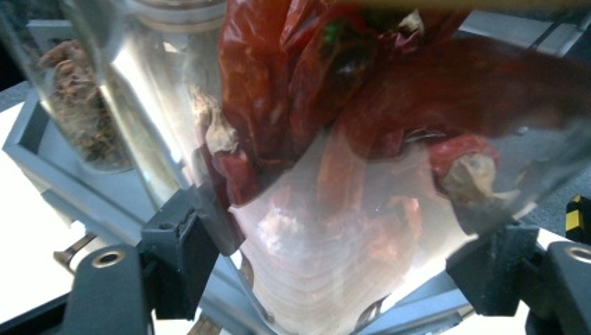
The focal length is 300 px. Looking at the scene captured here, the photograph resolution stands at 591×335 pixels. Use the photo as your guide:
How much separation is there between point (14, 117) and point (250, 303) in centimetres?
48.5

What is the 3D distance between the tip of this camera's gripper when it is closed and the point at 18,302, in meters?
0.343

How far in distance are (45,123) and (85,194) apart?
0.109 meters

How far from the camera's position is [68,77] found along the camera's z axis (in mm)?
186

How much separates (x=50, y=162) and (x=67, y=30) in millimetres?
114

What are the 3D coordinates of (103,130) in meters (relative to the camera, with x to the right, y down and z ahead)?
(-0.134, -0.026, 0.211)

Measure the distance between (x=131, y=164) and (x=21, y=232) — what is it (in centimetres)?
21.0

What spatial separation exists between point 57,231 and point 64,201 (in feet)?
0.541

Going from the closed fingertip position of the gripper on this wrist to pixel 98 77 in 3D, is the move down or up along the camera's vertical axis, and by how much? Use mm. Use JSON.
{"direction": "up", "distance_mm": 63}

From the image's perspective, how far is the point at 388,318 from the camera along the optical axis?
0.164 meters

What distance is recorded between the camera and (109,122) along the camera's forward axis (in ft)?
0.682

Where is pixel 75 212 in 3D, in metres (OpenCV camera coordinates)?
(-0.153, 0.032, 0.210)

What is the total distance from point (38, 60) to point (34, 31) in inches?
0.66

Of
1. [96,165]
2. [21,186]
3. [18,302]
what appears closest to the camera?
[96,165]

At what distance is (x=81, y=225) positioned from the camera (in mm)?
215

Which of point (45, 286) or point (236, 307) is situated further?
point (45, 286)

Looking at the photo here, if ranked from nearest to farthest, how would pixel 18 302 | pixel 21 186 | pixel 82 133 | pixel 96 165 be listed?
1. pixel 82 133
2. pixel 96 165
3. pixel 18 302
4. pixel 21 186

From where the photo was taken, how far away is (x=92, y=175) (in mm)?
234

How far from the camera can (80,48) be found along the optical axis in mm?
183

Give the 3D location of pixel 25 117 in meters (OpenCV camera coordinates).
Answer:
(-0.214, -0.039, 0.239)

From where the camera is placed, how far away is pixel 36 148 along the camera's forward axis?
23.8cm

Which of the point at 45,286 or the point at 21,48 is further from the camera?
the point at 45,286

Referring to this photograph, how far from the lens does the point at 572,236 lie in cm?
113.3

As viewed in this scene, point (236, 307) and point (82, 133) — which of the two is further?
point (82, 133)

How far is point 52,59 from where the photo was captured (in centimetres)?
17.9

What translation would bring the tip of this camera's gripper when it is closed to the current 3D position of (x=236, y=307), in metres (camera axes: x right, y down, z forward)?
(-0.040, 0.069, 0.049)
